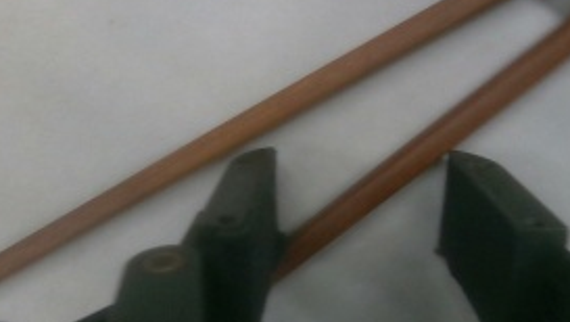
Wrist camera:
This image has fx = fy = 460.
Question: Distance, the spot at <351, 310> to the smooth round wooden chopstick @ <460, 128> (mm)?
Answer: 51 mm

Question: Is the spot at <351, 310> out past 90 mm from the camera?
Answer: yes

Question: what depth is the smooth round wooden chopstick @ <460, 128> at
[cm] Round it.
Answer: 11 cm

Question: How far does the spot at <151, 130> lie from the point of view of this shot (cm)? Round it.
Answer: 11 cm

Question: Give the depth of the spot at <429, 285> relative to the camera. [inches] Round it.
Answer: 4 in

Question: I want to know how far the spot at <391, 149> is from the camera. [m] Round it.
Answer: 0.11 m

